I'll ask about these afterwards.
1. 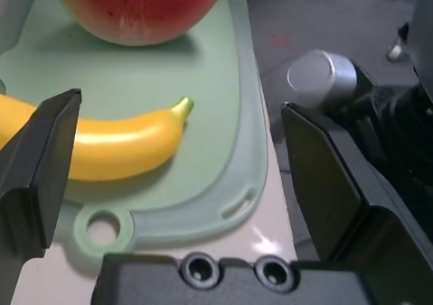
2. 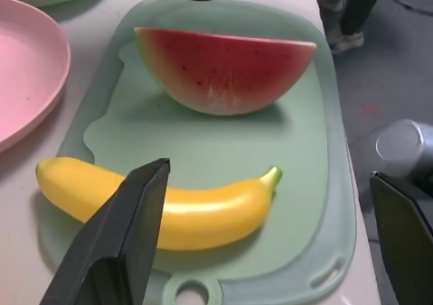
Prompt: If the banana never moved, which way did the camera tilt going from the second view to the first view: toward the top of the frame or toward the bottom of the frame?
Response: toward the bottom of the frame

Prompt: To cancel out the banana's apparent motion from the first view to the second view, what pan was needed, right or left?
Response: right

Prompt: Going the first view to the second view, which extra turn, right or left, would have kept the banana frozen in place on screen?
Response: right

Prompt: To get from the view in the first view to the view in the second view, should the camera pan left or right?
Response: left

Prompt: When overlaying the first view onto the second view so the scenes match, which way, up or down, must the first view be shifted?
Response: down

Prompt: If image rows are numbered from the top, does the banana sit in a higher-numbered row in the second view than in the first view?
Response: yes

